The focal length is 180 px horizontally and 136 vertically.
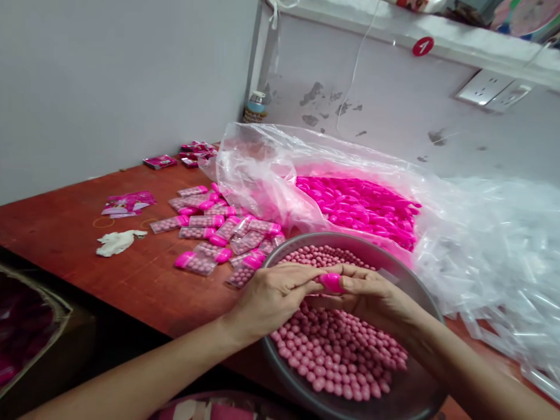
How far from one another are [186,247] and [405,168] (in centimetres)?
60.8

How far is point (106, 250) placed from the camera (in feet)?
1.082

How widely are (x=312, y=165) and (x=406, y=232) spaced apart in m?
0.369

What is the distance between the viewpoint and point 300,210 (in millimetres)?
410

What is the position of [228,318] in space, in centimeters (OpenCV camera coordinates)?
(-5.3, 14.9, 19.0)

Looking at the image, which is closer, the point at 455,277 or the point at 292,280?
the point at 292,280

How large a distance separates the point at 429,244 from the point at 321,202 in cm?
29.1

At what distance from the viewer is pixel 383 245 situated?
1.251 feet

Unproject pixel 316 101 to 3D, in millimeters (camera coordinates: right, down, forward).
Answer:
(143, -570, 707)

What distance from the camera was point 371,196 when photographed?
19.98 inches

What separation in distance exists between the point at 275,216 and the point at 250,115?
0.631m

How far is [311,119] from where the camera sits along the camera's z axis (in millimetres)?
765

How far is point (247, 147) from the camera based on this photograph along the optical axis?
0.541m

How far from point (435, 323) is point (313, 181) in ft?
1.434

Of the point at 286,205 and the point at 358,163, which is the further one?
the point at 358,163

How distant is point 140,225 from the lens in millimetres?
392

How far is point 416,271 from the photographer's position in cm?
37.8

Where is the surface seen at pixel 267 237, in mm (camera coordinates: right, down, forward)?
(-27, 83, 412)

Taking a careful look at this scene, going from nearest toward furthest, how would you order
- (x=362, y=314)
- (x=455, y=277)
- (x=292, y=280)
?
(x=292, y=280), (x=362, y=314), (x=455, y=277)

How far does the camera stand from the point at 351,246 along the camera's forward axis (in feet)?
1.283

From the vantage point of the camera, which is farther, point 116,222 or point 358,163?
point 358,163

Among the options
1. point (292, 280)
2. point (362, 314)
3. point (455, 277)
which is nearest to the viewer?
point (292, 280)

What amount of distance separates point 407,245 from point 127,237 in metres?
0.629
